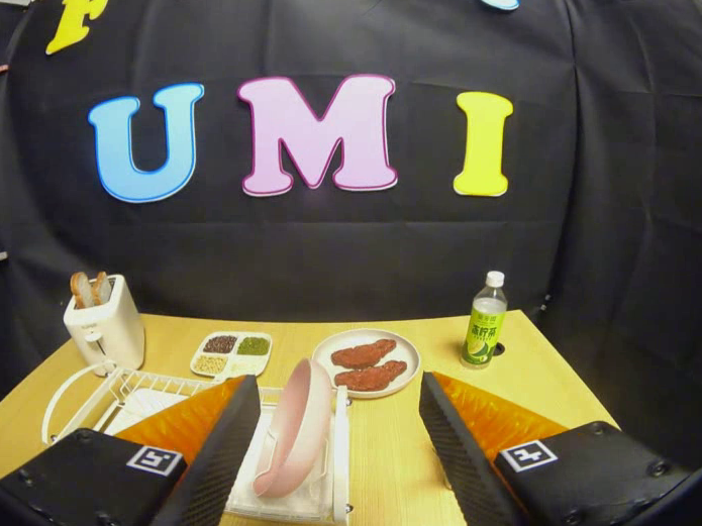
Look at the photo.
Q: Estimate the distance that separates the white dish rack seen at <328, 492> and the white toaster seen at <105, 327>. [cm] A rough figure will do. Format: JSON
A: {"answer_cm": 44}
Q: From the camera's point of view, how much farther is the spot at pixel <190, 84> than the white toaster seen at <105, 327>? [cm] A rough figure will do. Format: JSON
A: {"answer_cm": 11}
Q: How far off is the spot at pixel <403, 141> from the green-labelled bottle seen at <487, 322>? [cm] A rough figure will do. Format: JSON
A: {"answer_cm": 45}
Q: Check which of the green-labelled bottle seen at <487, 322> and the white dish rack seen at <328, 492> is farther from the camera. Format: JSON
A: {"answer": "green-labelled bottle"}
